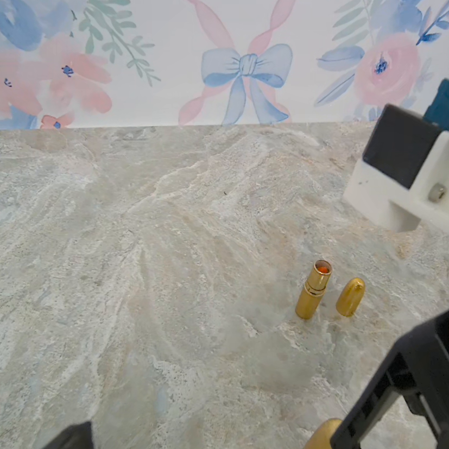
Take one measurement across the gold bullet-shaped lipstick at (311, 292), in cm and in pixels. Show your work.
True size ≈ 5.9 cm
Edge pixels: (300, 317), (327, 261)
Size in pixels = √((327 − 300)² + (317 − 261)²) = 62 px
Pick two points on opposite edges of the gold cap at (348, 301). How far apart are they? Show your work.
True size ≈ 4.0 cm
Edge pixels: (342, 315), (360, 278)
Size in pixels = √((360 − 342)² + (315 − 278)²) = 41 px
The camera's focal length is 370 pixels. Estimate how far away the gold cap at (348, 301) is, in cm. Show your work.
Distance = focal length × true size ÷ size in pixels = 370 × 4.0 ÷ 41 = 36.1 cm
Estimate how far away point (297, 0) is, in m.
0.512
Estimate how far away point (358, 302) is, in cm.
35.0
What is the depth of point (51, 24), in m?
0.416
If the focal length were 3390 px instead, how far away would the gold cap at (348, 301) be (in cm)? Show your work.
Distance = focal length × true size ÷ size in pixels = 3390 × 4.0 ÷ 41 = 330.7 cm
